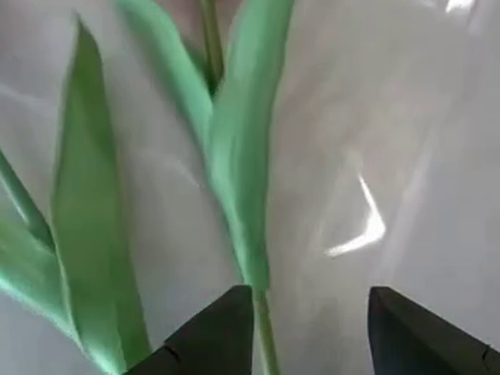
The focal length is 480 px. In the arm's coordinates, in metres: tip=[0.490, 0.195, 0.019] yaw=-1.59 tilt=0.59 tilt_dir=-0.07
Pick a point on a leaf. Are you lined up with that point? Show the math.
Leaf: pixel (101, 290)
Spot straight below the gripper: (309, 316)
Error right in the image ~ -0.050 m
Error up in the image ~ 0.005 m
Image right, in the arm's axes = (cos(yaw), sin(yaw)) = (cos(-1.59), sin(-1.59)) = (-0.019, -1.000)
Image up, in the arm's axes = (-sin(yaw), cos(yaw)) = (1.000, -0.019)
Move = error right * image right + error up * image up = -0.050 * (-0.019, -1.000) + 0.005 * (1.000, -0.019) = (0.006, 0.050) m
Target = tip + move = (0.490, 0.195) + (0.006, 0.050) = (0.496, 0.245) m
Distance to move = sqrt(0.006**2 + 0.050**2) = 0.050 m
Lined up (within 0.02 m)? 0.050 >= 0.02, so no
